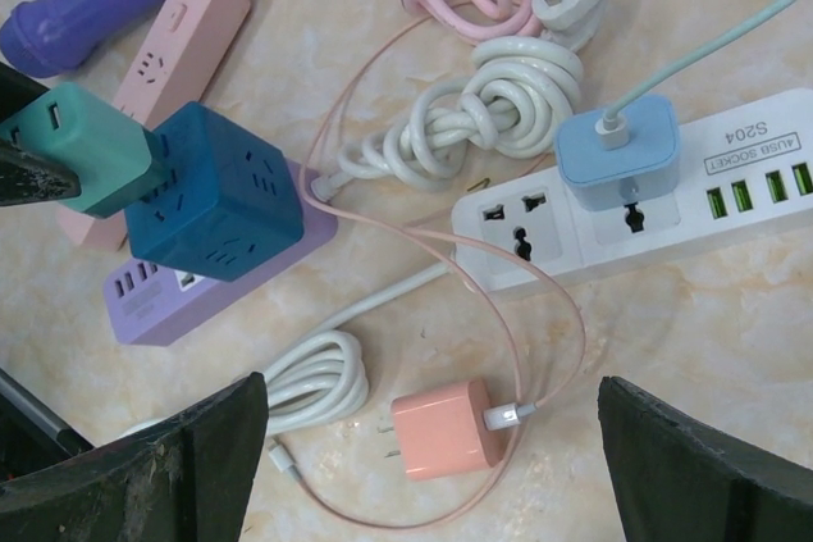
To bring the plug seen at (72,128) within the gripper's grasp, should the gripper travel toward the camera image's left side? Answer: yes
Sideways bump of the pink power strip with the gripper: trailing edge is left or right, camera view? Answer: right
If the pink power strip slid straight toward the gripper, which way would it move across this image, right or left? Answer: right
